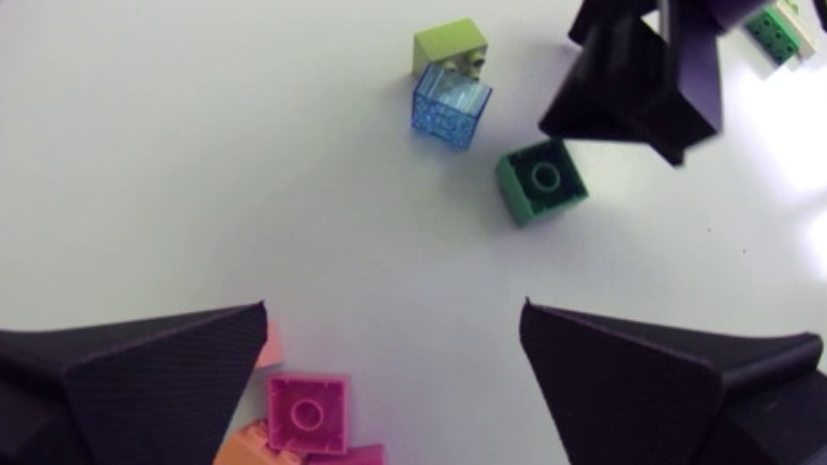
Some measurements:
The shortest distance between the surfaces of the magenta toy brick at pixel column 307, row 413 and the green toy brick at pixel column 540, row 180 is 0.10 m.
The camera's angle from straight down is 13°.
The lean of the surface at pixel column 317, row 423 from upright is 84°.
